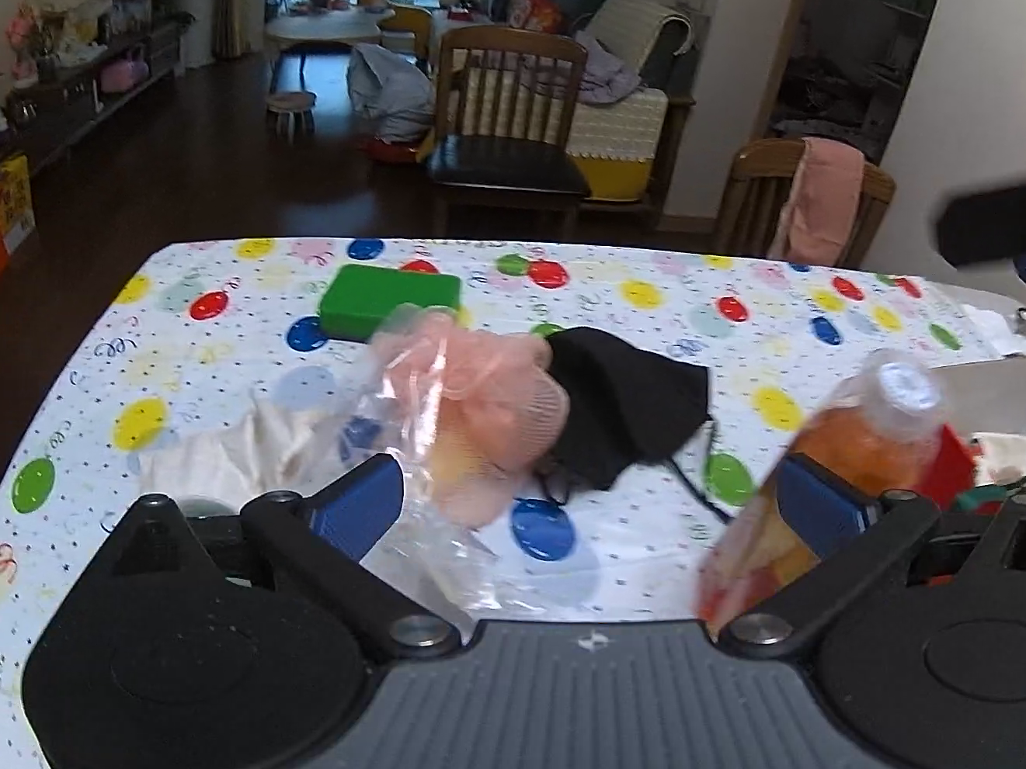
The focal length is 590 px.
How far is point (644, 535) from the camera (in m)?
0.350
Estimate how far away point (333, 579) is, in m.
0.068
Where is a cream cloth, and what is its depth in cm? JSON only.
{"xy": [224, 452], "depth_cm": 31.9}
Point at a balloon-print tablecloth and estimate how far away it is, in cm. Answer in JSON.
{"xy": [791, 300], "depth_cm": 62.4}
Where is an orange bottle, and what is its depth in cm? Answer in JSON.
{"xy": [869, 440], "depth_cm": 21.6}
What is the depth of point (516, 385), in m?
0.332
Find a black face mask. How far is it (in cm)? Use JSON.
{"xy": [628, 405], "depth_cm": 39.6}
